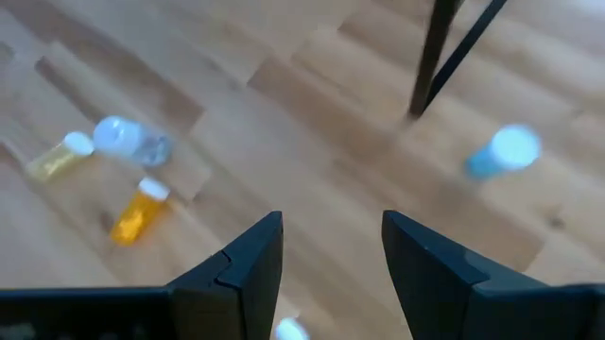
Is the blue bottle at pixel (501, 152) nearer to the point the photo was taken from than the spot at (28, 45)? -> yes
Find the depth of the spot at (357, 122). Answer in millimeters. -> 275 mm
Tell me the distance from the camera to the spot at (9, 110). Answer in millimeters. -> 361 mm
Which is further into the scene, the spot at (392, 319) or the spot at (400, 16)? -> the spot at (400, 16)
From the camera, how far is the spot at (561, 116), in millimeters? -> 243 mm
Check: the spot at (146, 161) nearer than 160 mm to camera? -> no
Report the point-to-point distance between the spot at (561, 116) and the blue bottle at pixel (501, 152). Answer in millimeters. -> 106 mm
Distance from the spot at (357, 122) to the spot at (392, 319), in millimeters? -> 167 mm
